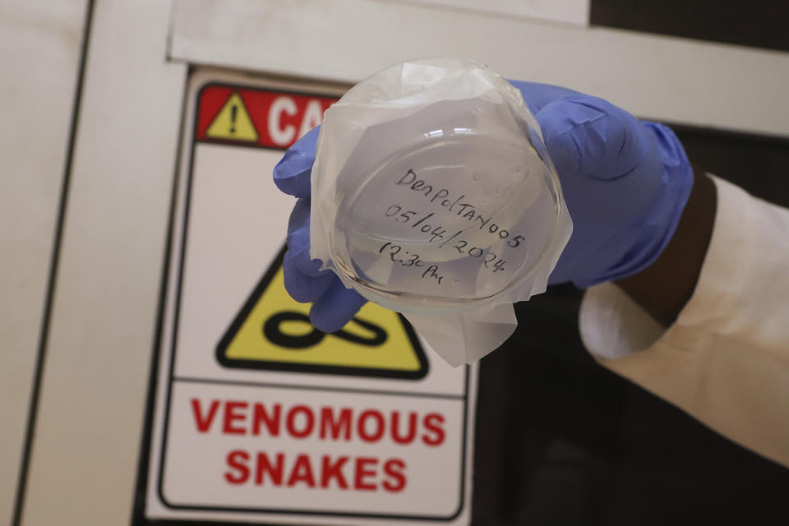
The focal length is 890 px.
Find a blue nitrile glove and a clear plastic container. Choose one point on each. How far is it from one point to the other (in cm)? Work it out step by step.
Blue nitrile glove: pixel (592, 180), depth ≈ 36.7 cm
Clear plastic container: pixel (436, 190), depth ≈ 28.6 cm
Offset in the image plane ≈ 6.9 cm
Depth offset = 36.7 - 28.6 = 8.1 cm
Total distance = sqrt(offset in the image plane^2 + depth offset^2) = sqrt(6.9^2 + 8.1^2) = 10.6 cm
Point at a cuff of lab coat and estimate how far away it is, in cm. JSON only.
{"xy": [707, 300], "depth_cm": 43.7}
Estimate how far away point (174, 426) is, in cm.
47.5
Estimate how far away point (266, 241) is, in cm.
49.8
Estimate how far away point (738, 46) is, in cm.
56.2
